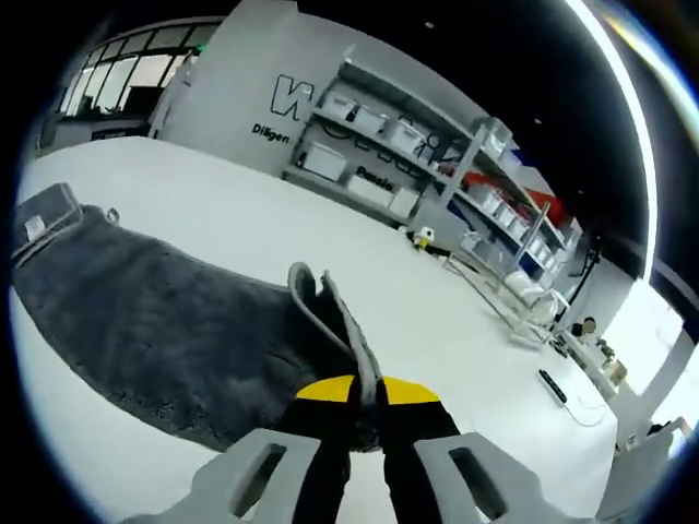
In terms of depth, which comes first from the camera: the spot at (335, 238) or the spot at (352, 132)?
Answer: The spot at (335, 238).
Check if the spot at (328, 153) is closer to camera than the spot at (285, 357). (Y/N)
Answer: N.
Taking 100 centimetres as the threshold, is the spot at (424, 171) beyond it from the camera? (Y/N)
Answer: Y.
Find the distance between the spot at (285, 357) and the spot at (478, 142). Use centimetres. No need to be exact. Don't use digits.
Answer: Two hundred forty-three centimetres.
Where along the depth axis is the spot at (478, 142), counting from the camera, in centimetres? No need to be exact. Don't use digits.
Answer: One hundred eighty centimetres.
What distance is the spot at (545, 377) from the camera at, in centimetres? No need to be exact. Don't use digits.
Answer: Thirty-eight centimetres.
What is the distance between the spot at (328, 153) and the spot at (352, 132), measured point to point, in centimetres? No need to be exact. Don't use digits.
Answer: Fifty-three centimetres.
